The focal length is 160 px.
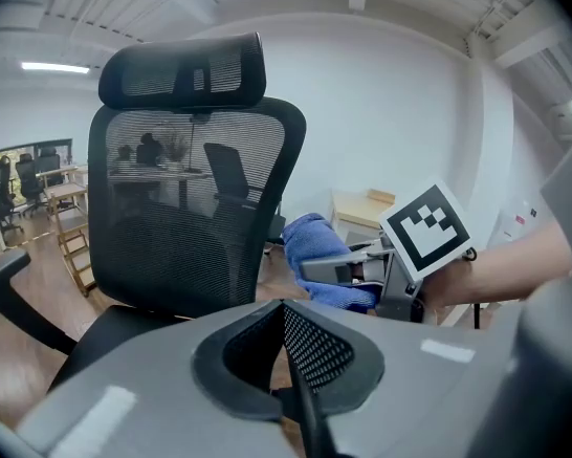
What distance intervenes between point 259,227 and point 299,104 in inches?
59.59

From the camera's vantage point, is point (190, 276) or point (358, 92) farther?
point (358, 92)

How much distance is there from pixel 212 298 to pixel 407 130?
1.82 meters

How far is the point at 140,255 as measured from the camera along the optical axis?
0.27 m

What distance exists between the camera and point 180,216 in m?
0.27

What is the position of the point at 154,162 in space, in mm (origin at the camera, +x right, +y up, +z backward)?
(-260, 130, -241)

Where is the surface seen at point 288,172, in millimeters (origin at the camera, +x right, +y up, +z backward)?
(6, 109, -293)

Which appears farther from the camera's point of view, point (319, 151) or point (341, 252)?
point (319, 151)

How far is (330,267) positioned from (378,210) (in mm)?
831

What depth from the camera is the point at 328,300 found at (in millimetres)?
168

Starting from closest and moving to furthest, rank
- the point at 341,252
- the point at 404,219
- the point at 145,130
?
the point at 404,219 < the point at 341,252 < the point at 145,130

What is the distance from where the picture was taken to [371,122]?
3.811 feet

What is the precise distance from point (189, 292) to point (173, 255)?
96 mm

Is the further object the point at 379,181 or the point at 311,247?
the point at 379,181

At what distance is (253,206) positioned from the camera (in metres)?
0.29

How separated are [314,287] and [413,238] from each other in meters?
0.12

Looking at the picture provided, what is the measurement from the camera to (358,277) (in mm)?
157

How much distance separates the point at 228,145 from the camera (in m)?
0.26

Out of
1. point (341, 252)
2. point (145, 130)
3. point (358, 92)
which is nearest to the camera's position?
point (341, 252)

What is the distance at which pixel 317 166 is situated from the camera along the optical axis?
4.655 feet

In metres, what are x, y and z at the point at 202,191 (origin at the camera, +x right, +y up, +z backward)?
(-0.157, 0.071, -0.270)

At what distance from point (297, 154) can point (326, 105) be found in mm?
1385

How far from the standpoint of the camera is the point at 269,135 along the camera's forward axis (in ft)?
0.89
